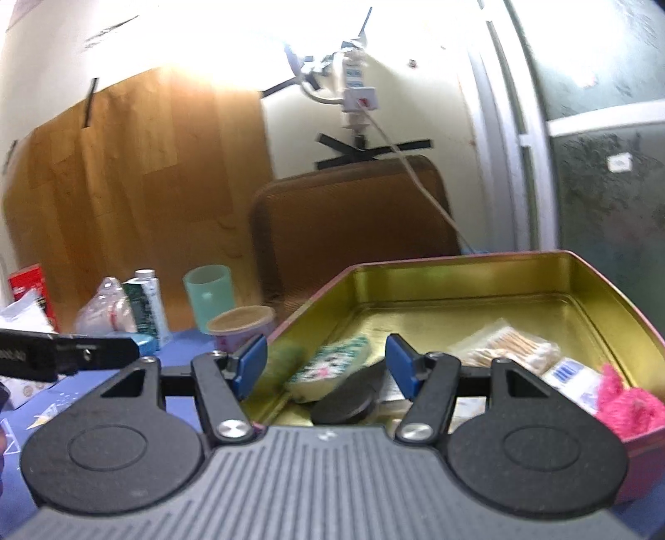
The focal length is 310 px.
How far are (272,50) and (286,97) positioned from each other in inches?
4.48

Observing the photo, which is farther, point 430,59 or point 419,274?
point 430,59

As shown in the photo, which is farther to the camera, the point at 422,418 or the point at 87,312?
the point at 87,312

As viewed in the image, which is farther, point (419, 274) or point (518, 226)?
point (518, 226)

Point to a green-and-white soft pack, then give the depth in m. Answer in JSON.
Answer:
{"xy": [333, 364], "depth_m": 0.251}

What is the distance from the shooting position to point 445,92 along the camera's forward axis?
529 mm

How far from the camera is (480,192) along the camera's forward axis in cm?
57.4

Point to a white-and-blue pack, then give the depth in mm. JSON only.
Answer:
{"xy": [574, 378], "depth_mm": 167}

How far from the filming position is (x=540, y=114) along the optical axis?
13.49 inches

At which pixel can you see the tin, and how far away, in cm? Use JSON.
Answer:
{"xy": [457, 308], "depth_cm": 37.3}

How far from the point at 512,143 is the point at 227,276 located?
577mm

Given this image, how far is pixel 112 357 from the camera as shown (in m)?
0.136

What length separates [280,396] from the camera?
0.250 metres

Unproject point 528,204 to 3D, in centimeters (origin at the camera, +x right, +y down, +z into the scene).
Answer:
(38.9, -12.0, 48.9)

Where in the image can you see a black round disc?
(345, 401)

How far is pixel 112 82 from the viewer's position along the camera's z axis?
478mm

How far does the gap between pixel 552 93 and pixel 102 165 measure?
2.739 ft

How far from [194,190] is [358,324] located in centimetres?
39.4

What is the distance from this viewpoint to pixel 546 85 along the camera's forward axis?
1.021 ft

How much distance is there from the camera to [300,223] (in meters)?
0.535

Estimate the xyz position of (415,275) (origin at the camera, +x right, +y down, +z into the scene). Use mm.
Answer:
(122, 11, 397)
